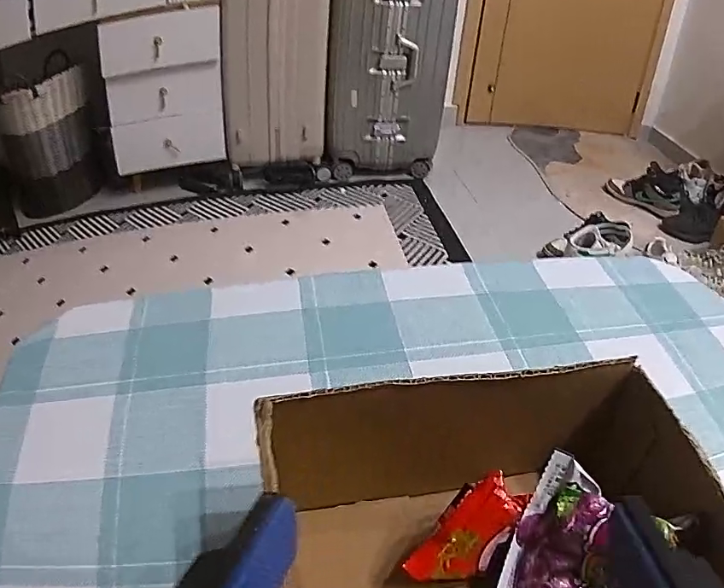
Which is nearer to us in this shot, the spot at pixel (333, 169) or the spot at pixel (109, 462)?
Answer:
the spot at pixel (109, 462)
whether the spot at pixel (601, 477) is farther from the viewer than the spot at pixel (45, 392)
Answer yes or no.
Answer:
no
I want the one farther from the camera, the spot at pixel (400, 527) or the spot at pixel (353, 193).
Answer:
the spot at pixel (353, 193)
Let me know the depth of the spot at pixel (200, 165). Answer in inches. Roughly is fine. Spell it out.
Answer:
sixty-one inches
